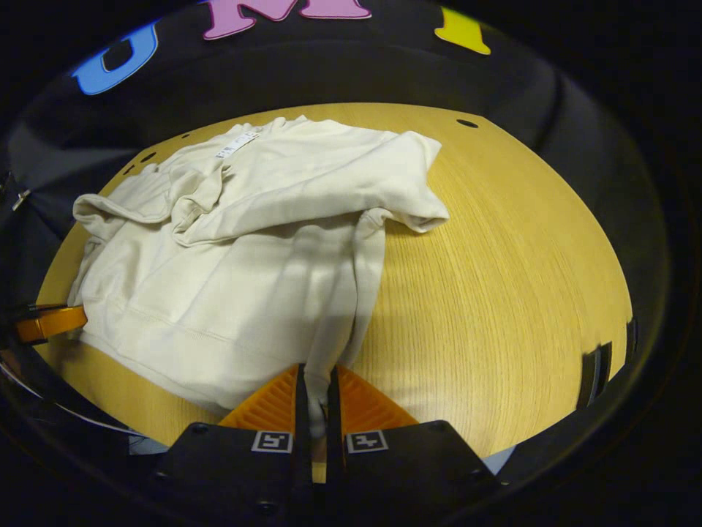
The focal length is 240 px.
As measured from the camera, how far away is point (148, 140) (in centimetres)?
41.9

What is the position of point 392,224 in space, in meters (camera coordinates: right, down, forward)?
(0.040, -0.042, 0.221)

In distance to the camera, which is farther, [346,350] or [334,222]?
[334,222]

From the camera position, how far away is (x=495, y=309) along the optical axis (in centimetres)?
17.0

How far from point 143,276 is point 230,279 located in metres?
0.114

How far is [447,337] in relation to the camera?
0.514 ft

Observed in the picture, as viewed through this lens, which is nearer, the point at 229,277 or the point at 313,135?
the point at 229,277

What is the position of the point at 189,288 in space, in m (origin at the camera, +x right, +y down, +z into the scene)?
(-0.140, 0.025, 0.169)

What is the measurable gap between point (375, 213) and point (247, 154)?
27.2 centimetres

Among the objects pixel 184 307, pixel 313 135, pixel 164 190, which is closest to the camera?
pixel 184 307

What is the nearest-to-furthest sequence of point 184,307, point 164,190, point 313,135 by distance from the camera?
point 184,307 → point 164,190 → point 313,135

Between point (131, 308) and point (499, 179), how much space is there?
49.5 centimetres

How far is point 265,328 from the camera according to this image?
0.147 metres

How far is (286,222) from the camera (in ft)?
0.627

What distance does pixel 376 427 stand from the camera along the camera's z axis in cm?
7.4

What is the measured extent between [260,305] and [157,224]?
20.0cm

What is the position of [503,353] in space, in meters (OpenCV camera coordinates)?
(0.127, 0.078, 0.146)

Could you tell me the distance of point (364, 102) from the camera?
489mm

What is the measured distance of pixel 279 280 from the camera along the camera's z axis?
0.557 feet

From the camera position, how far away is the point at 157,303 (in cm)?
15.3

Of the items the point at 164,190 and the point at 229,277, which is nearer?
the point at 229,277

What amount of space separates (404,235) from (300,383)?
165 millimetres

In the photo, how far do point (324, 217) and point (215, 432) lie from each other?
7.17 inches
